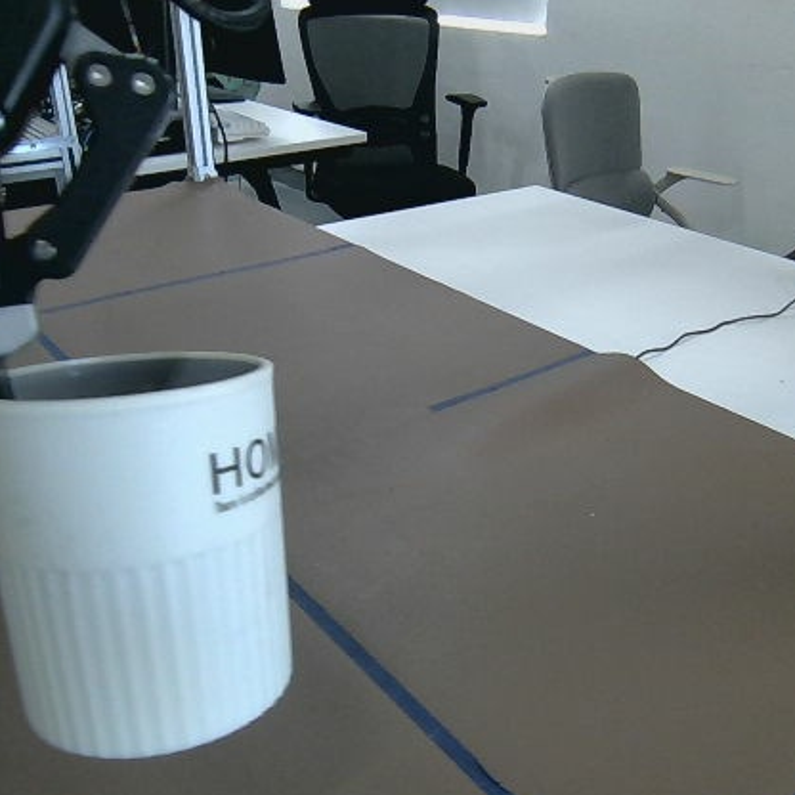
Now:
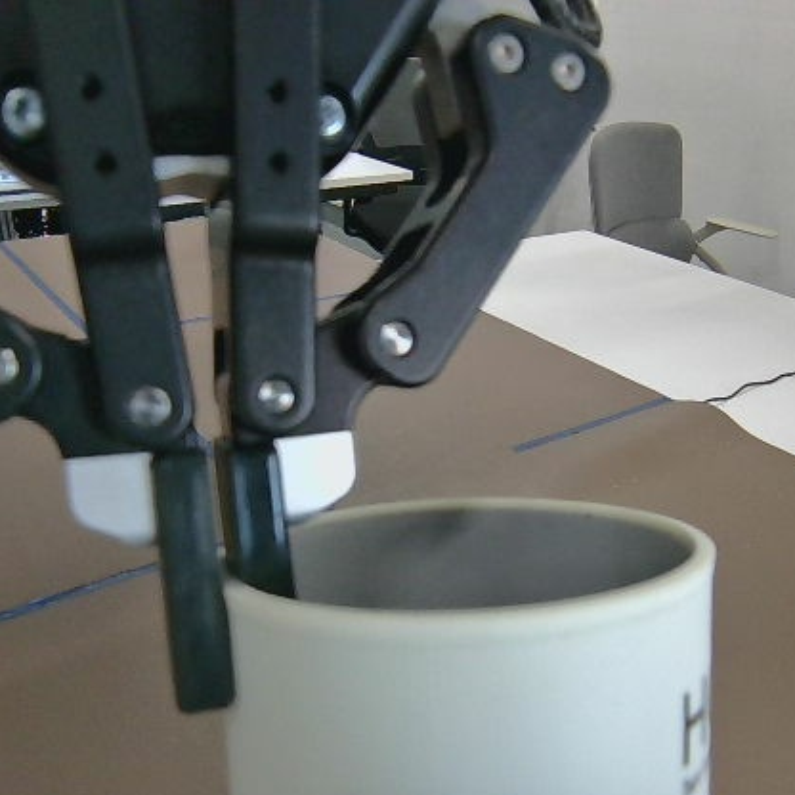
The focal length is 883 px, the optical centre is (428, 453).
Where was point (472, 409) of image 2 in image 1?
[394, 371]
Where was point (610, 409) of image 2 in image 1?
[531, 365]
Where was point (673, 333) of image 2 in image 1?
[617, 286]
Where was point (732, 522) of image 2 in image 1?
[641, 470]
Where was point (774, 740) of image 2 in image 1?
[657, 679]
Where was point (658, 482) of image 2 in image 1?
[572, 434]
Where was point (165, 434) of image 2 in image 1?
moved
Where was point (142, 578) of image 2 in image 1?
hidden
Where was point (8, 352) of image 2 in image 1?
moved
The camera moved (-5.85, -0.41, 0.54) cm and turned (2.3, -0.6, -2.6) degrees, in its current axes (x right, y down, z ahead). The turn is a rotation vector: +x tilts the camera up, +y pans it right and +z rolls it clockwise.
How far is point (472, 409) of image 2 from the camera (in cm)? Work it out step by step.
Match in image 1: (394, 371)
Lens distortion: small
Without the rotation = (394, 371) rotated by (-2.3, 0.6, 2.6) degrees = (406, 405)
Shift in x = 406 − 472 = -66 px
Pixels from centre = 406 − 428 = -22 px
Depth = (focal length × move right − pixels from centre × move ahead) / shift = (883 × (-5.85) − (-22) × 0.54) / (-66) = (-5165.55 − (-11.88)) / (-66) = -5153.67 / (-66) = 78.1 cm
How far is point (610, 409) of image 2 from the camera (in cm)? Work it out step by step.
Match in image 1: (531, 365)
Lens distortion: small
Without the rotation = (531, 365) rotated by (-2.3, 0.6, 2.6) degrees = (543, 406)
Shift in x = 543 − 610 = -67 px
Pixels from centre = 543 − 428 = 115 px
Depth = (focal length × move right − pixels from centre × move ahead) / shift = (883 × (-5.85) − 115 × 0.54) / (-67) = (-5165.55 − 62.1) / (-67) = -5227.65 / (-67) = 78.0 cm
